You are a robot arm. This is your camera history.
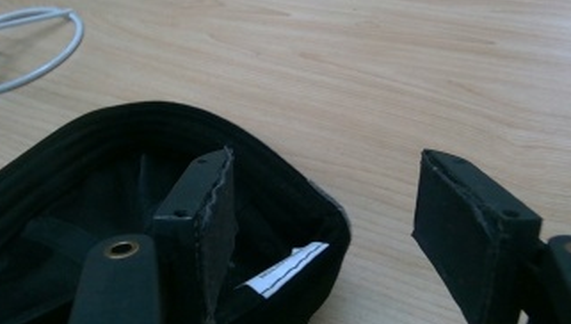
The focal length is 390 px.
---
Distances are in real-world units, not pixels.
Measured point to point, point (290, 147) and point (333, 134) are 30 millimeters apart.
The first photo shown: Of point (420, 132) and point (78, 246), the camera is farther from point (420, 132).
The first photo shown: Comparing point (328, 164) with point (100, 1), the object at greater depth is point (100, 1).
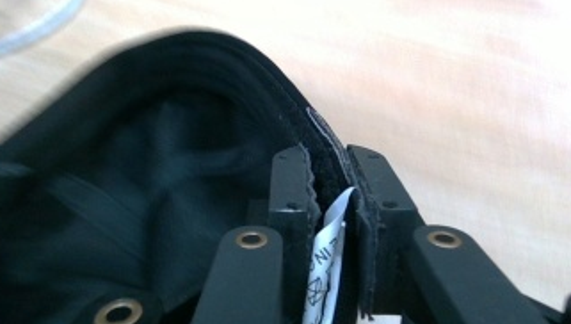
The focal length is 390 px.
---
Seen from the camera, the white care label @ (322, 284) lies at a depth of 81 millimeters.
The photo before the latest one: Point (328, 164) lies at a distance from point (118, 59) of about 219 millimeters.
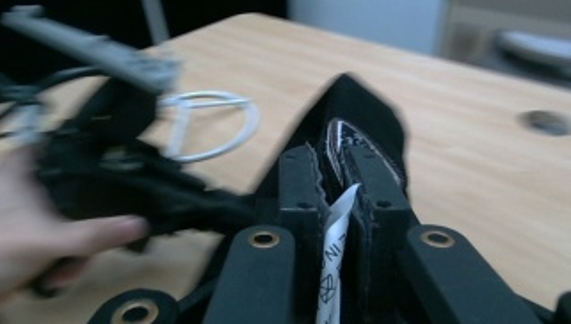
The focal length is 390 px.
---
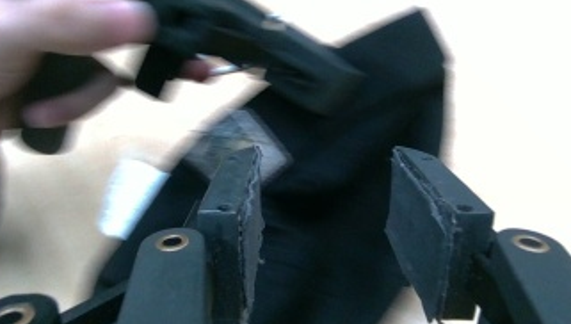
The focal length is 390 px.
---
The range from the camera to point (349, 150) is 173 millimeters.
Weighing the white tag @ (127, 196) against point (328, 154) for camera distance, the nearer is point (328, 154).
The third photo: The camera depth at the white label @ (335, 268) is 83 millimeters.
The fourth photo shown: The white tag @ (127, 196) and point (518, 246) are 240 millimeters apart.
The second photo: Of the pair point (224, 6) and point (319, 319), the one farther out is point (224, 6).
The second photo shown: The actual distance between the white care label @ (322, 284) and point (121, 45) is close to 270 millimeters.
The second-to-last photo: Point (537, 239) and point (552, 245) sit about 9 millimeters from each other.
